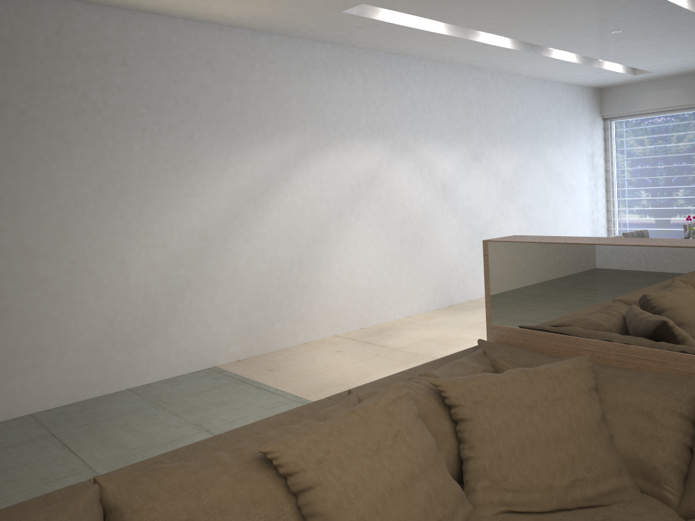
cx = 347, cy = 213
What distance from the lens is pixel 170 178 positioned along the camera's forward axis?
13.7 feet

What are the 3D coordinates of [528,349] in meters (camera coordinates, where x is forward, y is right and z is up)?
(2.18, 0.66, -0.49)

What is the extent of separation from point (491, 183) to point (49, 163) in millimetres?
4568

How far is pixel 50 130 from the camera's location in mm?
3649

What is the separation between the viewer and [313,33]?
479cm

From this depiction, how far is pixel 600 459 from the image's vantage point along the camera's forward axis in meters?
1.53

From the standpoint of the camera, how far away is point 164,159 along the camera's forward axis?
414cm

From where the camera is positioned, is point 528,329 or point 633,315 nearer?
point 633,315

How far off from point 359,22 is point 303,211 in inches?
60.9

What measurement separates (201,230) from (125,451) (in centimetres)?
172

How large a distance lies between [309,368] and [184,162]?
1.70m

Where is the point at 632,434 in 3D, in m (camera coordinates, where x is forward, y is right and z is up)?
(1.59, 0.75, -0.58)

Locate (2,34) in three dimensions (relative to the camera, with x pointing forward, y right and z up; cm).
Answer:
(348, -200, 104)

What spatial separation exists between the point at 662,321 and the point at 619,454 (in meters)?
0.47

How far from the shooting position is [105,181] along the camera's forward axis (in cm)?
386

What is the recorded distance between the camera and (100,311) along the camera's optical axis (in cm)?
384

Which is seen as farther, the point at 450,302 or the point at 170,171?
the point at 450,302

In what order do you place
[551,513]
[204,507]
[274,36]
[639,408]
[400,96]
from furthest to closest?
1. [400,96]
2. [274,36]
3. [639,408]
4. [551,513]
5. [204,507]

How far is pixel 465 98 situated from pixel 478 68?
0.43 meters

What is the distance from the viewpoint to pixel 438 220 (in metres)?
6.08

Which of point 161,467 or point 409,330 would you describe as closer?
point 161,467

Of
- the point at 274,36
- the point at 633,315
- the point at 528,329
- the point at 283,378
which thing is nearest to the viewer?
the point at 633,315

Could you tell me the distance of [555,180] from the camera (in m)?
7.61
